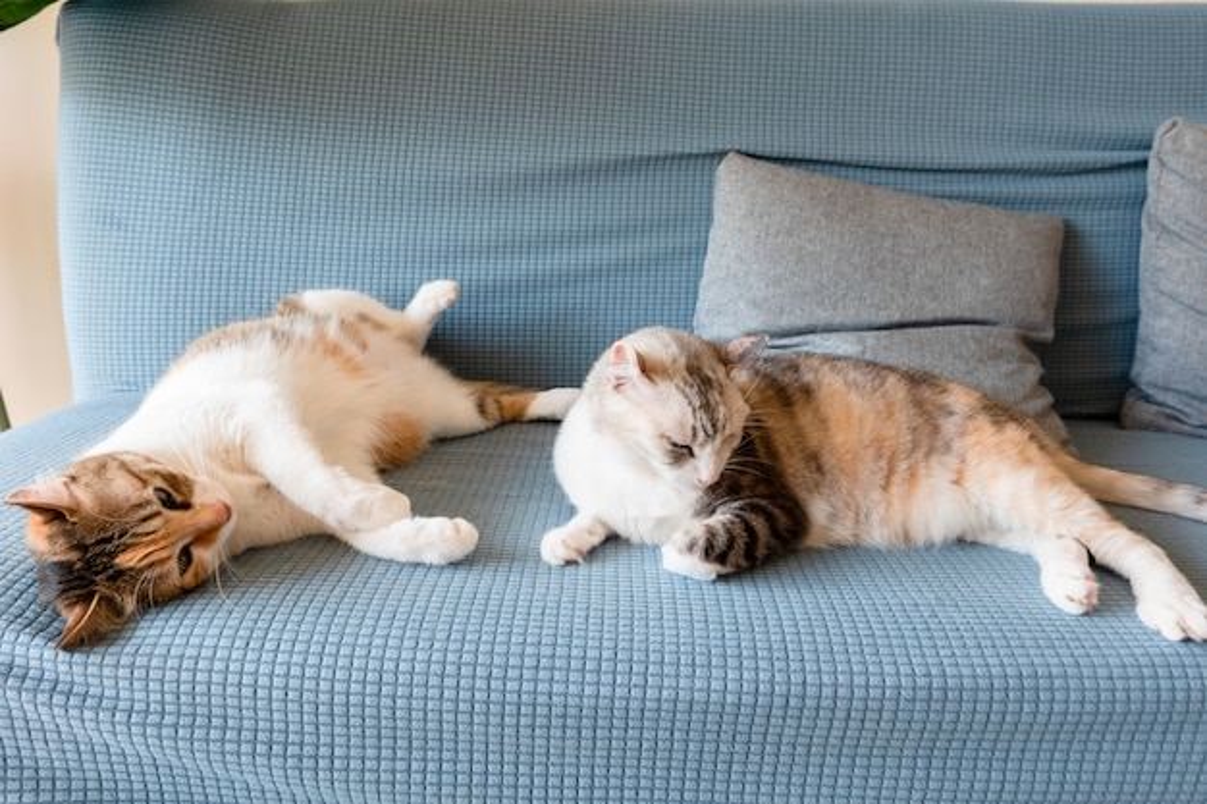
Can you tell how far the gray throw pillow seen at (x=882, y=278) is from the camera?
Maybe 4.2ft.
